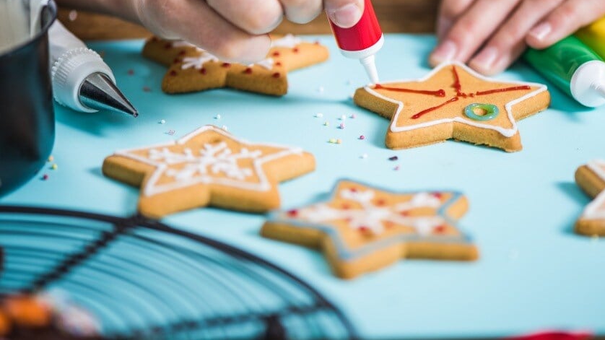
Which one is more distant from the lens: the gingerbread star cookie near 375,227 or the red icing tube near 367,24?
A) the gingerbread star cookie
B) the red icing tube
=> B
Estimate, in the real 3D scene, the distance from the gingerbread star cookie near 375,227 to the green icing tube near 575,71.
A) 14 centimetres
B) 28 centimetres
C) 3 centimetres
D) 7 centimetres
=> A
